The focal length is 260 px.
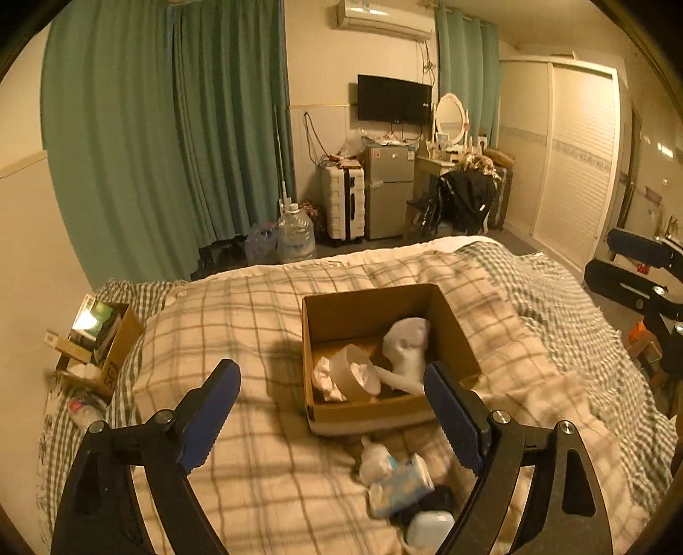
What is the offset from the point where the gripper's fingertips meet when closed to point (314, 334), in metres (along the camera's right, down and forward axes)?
(-0.028, 0.037, 0.309)

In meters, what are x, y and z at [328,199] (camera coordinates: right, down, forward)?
(-0.021, -0.709, 1.938)

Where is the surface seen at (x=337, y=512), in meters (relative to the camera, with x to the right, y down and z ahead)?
(0.006, 0.235, 0.206)

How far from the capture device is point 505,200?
7.168 ft

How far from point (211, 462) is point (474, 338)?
0.441 meters

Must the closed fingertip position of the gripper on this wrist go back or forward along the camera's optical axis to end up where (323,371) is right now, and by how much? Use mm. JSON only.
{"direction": "forward", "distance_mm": 204}

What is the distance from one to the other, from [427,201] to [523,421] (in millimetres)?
1616

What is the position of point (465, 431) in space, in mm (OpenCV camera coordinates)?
(44, 46, 70)

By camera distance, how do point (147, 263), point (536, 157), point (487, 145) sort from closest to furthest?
1. point (147, 263)
2. point (536, 157)
3. point (487, 145)

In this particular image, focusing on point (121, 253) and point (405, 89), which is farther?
point (405, 89)

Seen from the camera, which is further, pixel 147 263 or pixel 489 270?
pixel 147 263

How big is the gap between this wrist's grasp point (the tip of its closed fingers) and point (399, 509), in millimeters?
226

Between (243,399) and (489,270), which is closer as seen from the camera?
(243,399)

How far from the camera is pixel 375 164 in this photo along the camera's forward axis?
180.6cm

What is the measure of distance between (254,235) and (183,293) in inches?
56.12

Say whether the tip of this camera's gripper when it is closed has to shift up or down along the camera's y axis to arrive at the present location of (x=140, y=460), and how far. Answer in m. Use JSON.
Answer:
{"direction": "down", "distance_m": 0.019}

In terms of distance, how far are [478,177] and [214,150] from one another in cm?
197.3

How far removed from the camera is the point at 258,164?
199.3 centimetres

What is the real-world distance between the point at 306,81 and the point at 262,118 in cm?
48.7

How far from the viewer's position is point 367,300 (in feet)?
1.355

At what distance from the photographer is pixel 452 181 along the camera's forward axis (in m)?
1.302

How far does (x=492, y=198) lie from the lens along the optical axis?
1.273 metres

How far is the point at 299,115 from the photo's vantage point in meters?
1.804

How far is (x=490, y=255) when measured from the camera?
520 millimetres

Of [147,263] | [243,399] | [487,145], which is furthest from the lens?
[487,145]

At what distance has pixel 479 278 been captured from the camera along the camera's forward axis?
46.7cm

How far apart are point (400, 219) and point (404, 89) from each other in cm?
122.1
